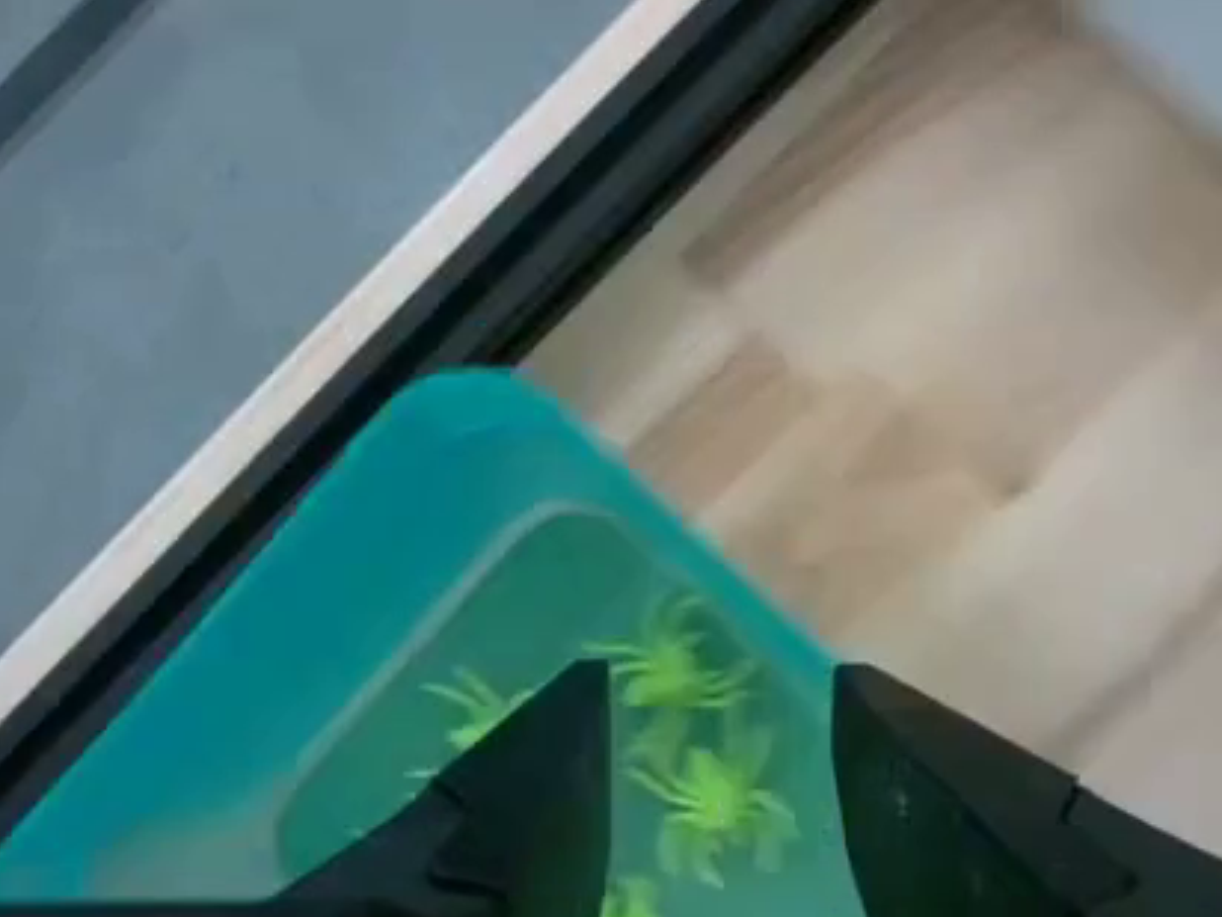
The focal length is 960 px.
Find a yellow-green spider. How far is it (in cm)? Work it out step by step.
Position in the image: (725, 814)
Edges: (659, 834), (771, 795)
Span in pixels = sqrt((771 - 659)^2 + (834 - 795)^2) = 119 px
True span: about 2.4 cm
Depth = focal length * true span / span in pixels = 960 * 2.4 / 119 = 19.4 cm
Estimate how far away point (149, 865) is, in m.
0.19
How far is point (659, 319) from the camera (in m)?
0.21
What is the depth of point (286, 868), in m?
0.21
